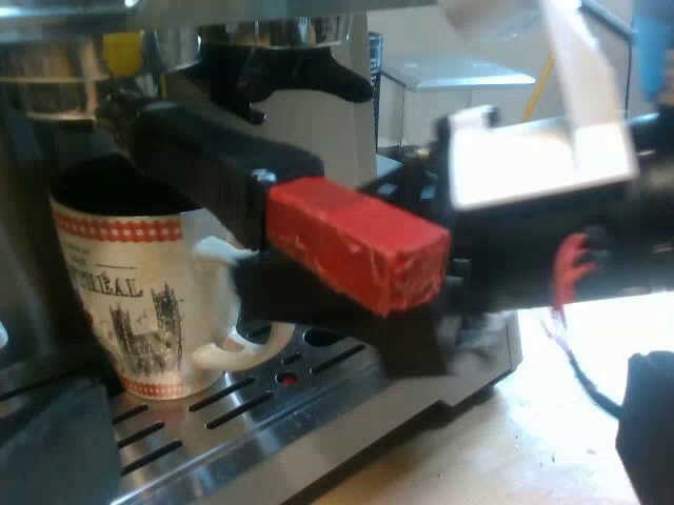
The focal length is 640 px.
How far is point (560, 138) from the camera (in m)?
0.191
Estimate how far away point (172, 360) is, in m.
0.287
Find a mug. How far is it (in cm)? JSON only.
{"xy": [149, 257], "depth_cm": 25.2}
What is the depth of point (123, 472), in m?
0.263
